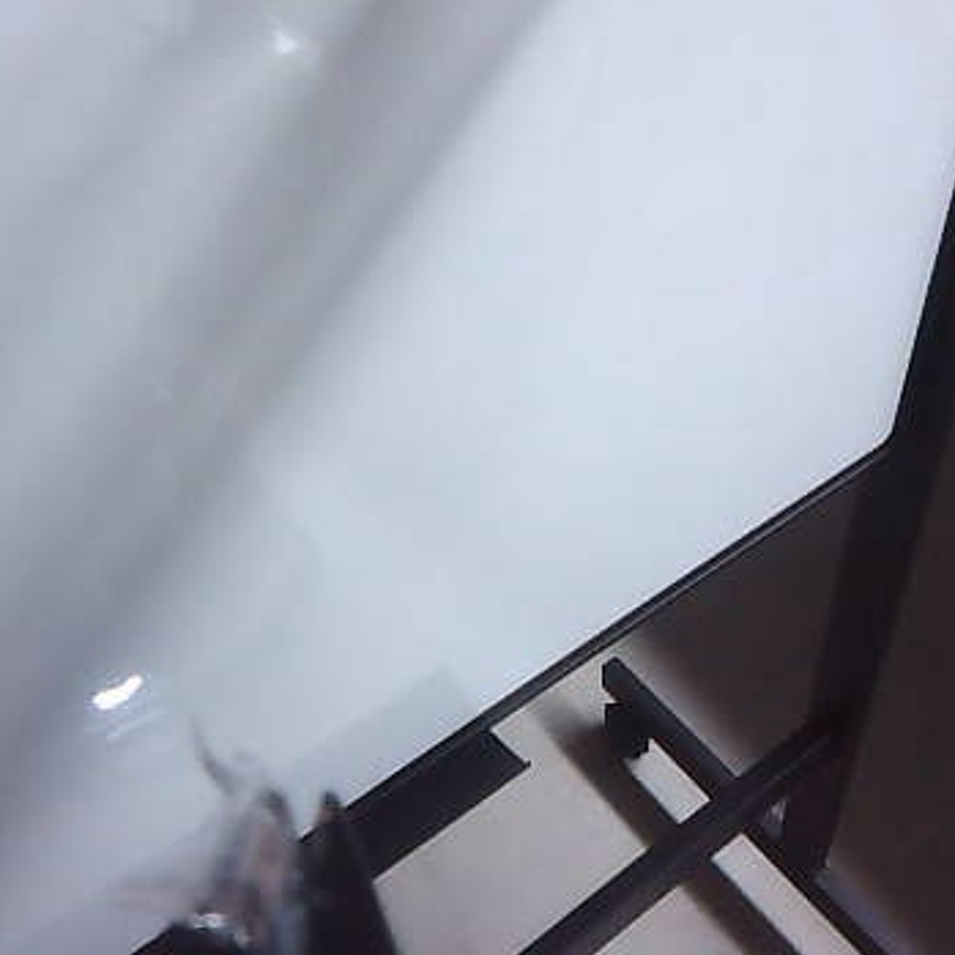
Question: What lateral offset separates the whiteboard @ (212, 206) from the gripper's fingertips?
Answer: Left by 5.4 cm.

